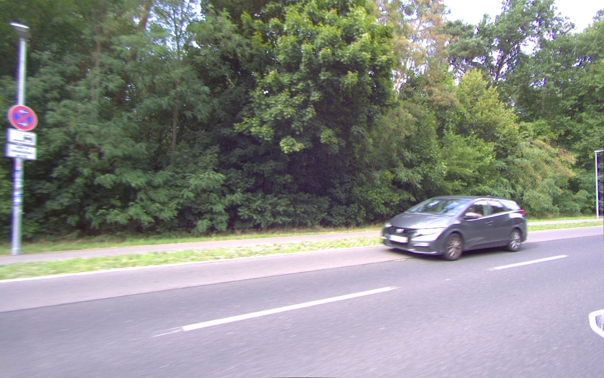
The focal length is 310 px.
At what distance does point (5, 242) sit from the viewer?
31.5ft

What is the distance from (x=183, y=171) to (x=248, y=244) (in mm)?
6047

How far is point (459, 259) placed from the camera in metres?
6.83

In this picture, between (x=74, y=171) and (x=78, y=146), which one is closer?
(x=74, y=171)

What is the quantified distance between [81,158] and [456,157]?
20.4 m

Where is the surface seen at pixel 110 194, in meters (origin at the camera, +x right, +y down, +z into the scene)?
(-7.58, 0.13, 12.10)

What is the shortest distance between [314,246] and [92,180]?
25.5 ft

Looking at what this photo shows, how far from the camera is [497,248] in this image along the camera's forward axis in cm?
829

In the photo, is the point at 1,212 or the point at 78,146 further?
the point at 78,146

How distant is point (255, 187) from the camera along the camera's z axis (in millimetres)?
15259

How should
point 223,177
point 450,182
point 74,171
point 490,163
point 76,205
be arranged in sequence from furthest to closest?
point 490,163
point 450,182
point 223,177
point 76,205
point 74,171

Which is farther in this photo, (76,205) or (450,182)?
(450,182)

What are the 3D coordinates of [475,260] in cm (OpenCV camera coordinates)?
(379, 147, 684)

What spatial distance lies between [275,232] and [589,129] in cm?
3369

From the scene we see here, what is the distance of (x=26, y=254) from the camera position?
738 centimetres

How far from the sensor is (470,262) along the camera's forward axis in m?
6.72

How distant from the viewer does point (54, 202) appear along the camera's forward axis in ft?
34.4

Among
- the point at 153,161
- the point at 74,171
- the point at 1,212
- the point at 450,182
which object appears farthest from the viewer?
the point at 450,182

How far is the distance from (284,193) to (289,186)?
576 mm

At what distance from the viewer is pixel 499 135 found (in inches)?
897

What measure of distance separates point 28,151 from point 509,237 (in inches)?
499

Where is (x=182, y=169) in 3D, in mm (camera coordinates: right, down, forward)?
(-5094, -888, 12992)

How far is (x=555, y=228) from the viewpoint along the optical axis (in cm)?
1331
